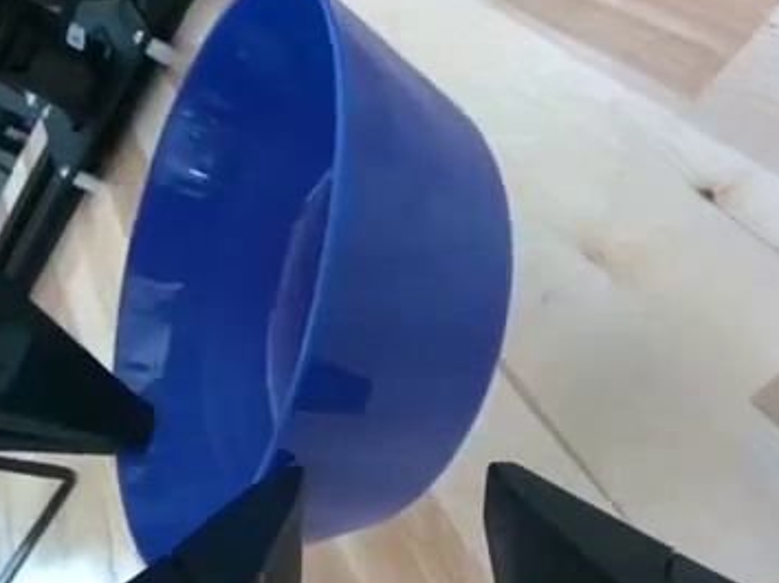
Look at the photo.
I'm trying to aim at the blue bowl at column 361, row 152 — tell me the sideways and up/down shift. In cm, please.
Answer:
Slide 0.6 cm to the left and 5.0 cm up.
Advance the TCP 0.8 cm along its approach direction: would it remain short of the blue bowl?
Answer:
Yes.
